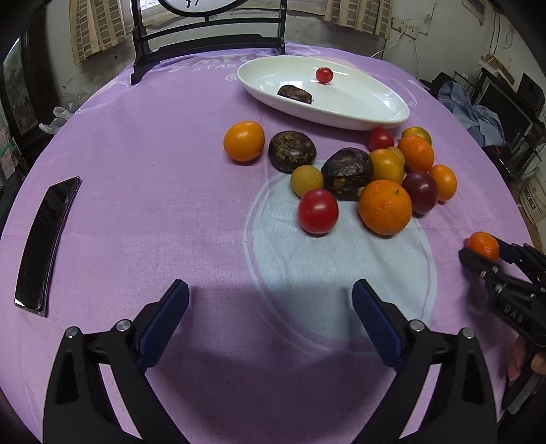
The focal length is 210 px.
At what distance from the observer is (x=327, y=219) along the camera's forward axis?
0.133 m

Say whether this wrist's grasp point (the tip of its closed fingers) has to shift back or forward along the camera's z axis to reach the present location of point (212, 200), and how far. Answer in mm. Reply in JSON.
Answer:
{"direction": "forward", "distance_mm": 28}

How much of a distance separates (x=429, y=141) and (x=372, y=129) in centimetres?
8.5

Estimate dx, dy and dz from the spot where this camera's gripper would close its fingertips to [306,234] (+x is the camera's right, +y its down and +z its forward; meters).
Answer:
(0.026, -0.028, 0.016)

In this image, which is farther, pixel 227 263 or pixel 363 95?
pixel 363 95

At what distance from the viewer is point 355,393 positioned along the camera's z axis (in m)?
0.089

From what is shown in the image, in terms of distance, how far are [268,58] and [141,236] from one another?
0.345 m

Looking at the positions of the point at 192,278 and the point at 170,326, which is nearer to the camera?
the point at 170,326

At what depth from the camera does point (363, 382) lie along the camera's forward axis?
0.093 meters

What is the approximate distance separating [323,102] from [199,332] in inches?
11.56

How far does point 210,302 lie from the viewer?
11.9cm

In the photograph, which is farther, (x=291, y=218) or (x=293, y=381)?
(x=291, y=218)

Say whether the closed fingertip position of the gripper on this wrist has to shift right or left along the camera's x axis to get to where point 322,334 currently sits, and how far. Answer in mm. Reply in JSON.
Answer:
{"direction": "right", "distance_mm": 32}

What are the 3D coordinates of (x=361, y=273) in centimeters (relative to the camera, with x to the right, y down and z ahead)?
(6.4, 3.3, 13.3)

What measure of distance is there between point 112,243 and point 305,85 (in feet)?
1.087

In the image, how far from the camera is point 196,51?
1.149 feet

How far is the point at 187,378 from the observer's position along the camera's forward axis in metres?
0.092

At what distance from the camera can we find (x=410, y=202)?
13.2 centimetres

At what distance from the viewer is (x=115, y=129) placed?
21.1 centimetres

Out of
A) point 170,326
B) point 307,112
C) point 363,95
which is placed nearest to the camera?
point 170,326

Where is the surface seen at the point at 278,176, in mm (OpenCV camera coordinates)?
(7, -42, 175)

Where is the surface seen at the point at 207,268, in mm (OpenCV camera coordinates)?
(-40, 28, 130)

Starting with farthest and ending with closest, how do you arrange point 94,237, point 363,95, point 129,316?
1. point 363,95
2. point 94,237
3. point 129,316

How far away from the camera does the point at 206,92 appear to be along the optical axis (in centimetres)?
25.8

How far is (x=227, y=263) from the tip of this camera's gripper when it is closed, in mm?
29

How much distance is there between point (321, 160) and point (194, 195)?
11.9 cm

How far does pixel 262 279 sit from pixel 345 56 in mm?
596
